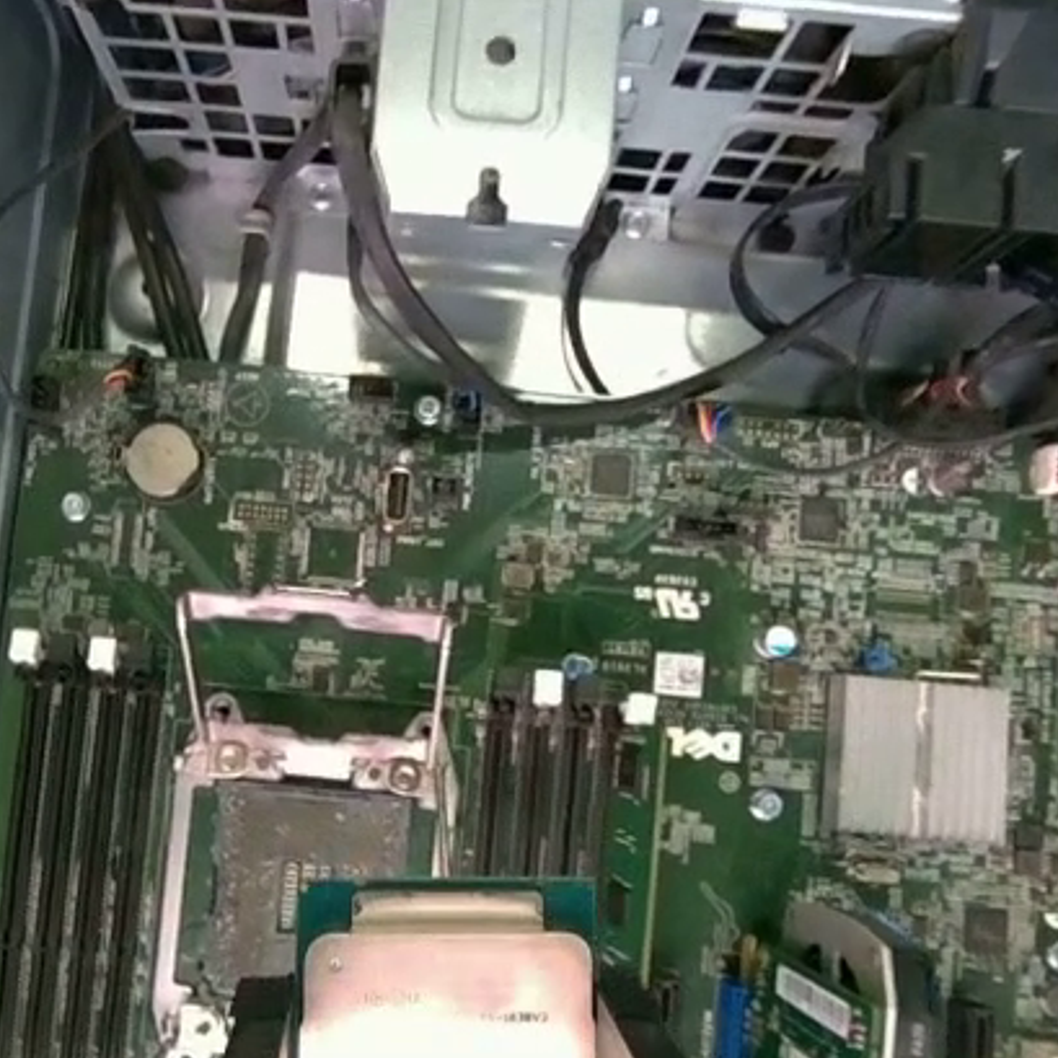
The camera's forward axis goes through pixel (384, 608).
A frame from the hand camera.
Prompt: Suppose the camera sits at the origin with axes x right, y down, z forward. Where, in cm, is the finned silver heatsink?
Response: (13.9, 3.6, 26.6)

